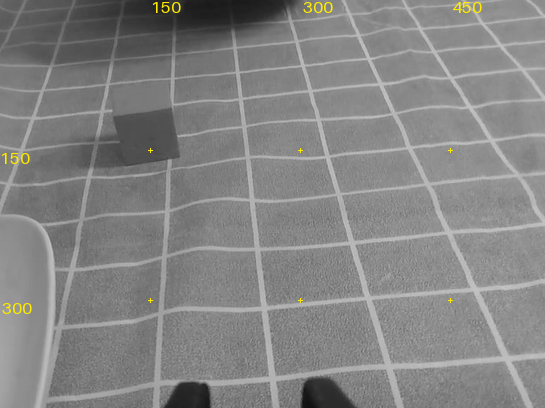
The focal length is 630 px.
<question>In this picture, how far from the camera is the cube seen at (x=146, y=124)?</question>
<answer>38.0 cm</answer>
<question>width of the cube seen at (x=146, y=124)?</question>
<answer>3.6 cm</answer>
